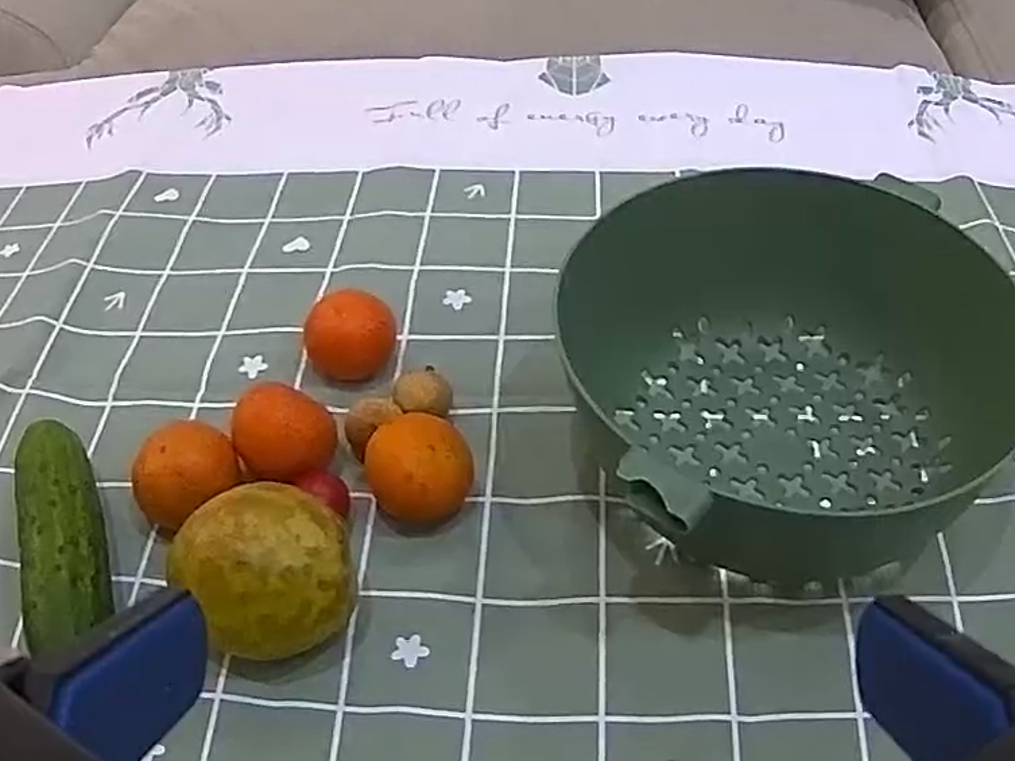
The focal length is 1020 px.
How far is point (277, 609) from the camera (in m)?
0.325
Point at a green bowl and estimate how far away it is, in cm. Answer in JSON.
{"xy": [801, 368], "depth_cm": 46.1}
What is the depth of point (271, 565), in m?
0.324
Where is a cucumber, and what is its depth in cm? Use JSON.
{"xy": [66, 598], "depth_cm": 33.7}
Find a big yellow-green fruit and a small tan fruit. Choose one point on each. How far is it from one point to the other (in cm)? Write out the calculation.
Big yellow-green fruit: at (262, 556), depth ~ 32.4 cm
Small tan fruit: at (418, 392), depth ~ 42.8 cm
Offset across the image ~ 6.6 cm
Depth offset = 42.8 - 32.4 = 10.4 cm
Total distance = sqrt(offset across the image**2 + depth offset**2) = sqrt(6.6**2 + 10.4**2) = 12.3 cm
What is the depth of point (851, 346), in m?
0.460
